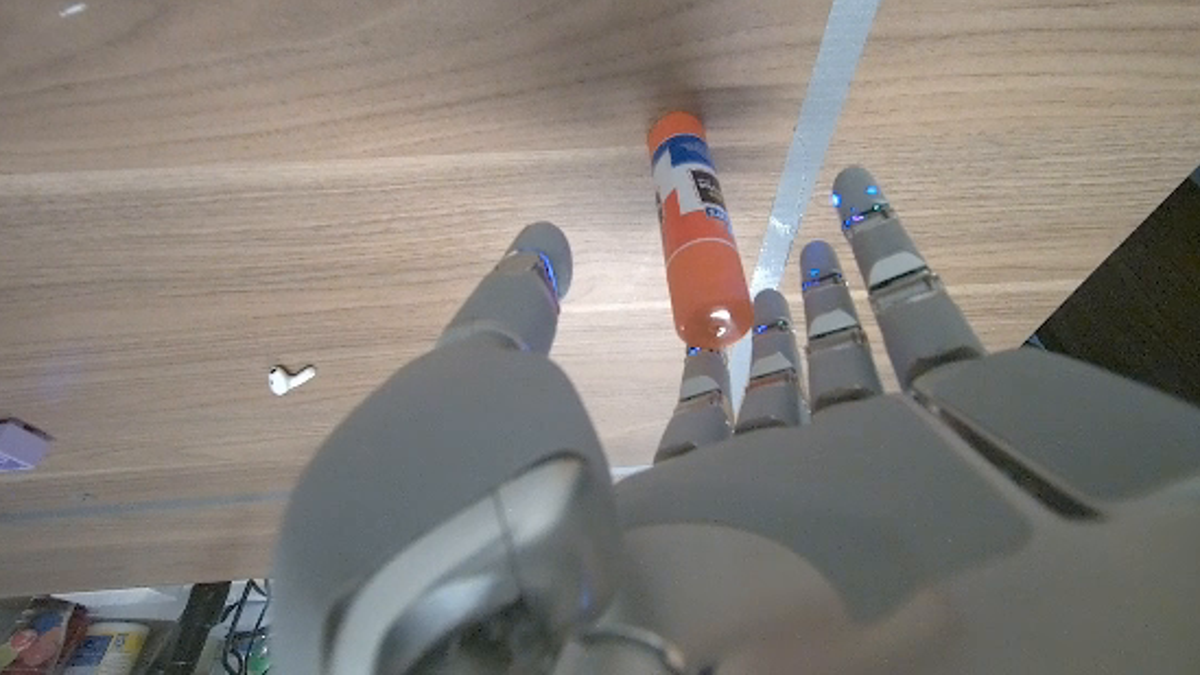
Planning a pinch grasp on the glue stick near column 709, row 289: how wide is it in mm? 23 mm
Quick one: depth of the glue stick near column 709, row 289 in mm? 158 mm
